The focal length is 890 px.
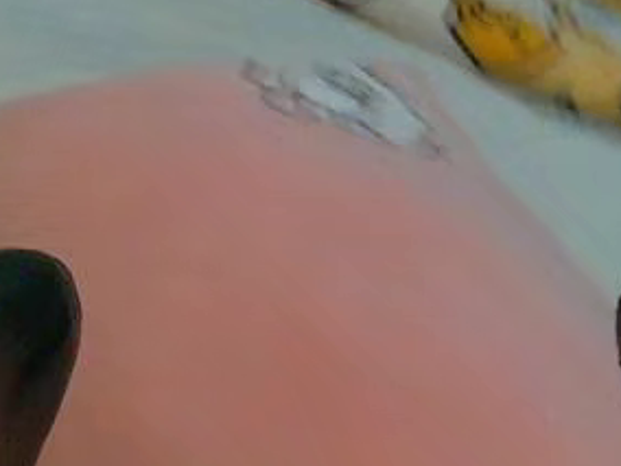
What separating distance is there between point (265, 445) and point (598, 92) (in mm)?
703

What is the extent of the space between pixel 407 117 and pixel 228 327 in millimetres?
172

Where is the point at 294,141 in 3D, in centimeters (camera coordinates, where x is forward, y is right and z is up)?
(30.6, -0.6, 3.1)

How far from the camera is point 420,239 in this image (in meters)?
0.283

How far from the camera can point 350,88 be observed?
363mm

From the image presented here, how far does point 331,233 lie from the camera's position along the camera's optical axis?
26.7cm

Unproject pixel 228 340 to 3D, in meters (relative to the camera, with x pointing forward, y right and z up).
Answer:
(0.222, -0.020, -0.027)

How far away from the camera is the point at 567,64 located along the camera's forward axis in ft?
2.716

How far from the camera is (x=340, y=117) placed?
1.108 feet

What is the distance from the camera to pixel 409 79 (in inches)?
15.95

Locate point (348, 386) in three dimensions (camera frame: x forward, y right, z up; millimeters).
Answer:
(217, 9, -37)

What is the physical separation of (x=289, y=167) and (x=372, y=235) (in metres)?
0.038

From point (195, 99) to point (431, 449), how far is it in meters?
0.158

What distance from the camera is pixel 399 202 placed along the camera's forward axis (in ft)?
0.981

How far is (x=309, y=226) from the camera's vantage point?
26.6cm

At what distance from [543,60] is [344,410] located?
0.676m

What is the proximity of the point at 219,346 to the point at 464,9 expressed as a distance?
0.671 meters

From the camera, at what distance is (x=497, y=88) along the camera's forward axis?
806mm
